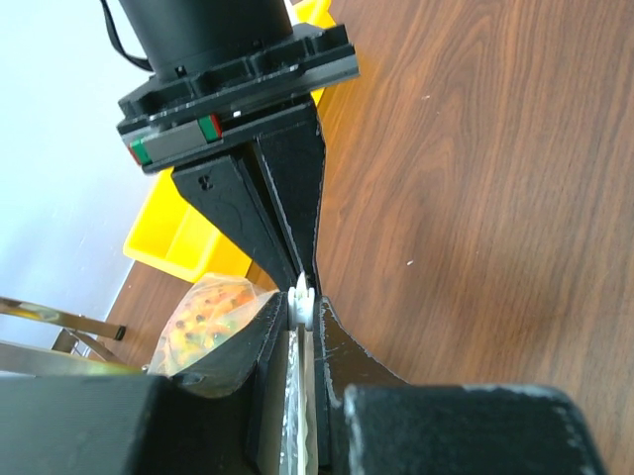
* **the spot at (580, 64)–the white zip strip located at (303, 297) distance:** 0.27 m.
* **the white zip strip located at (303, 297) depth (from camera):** 0.14 m.
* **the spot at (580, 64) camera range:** 0.27 m.
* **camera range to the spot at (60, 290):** 0.60 m.
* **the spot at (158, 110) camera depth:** 0.12 m.
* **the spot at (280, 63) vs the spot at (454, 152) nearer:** The spot at (280, 63).
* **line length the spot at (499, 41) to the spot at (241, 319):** 0.31 m.
